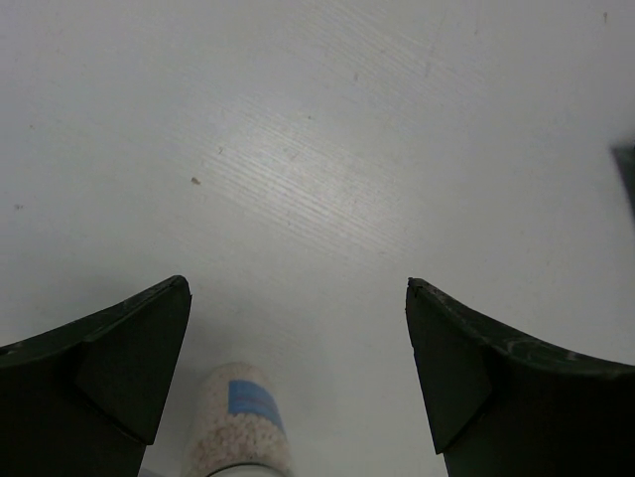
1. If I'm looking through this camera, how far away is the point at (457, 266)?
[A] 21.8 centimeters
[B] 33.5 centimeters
B
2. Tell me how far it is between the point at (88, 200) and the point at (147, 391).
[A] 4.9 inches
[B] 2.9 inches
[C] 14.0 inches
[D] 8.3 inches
D
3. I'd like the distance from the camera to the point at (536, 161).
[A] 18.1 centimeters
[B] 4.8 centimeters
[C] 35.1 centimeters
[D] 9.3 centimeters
C
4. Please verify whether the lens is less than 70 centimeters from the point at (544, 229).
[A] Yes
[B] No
A
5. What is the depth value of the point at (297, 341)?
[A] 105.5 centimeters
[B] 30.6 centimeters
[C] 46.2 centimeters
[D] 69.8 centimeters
B
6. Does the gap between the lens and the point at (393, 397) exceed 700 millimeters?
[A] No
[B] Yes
A
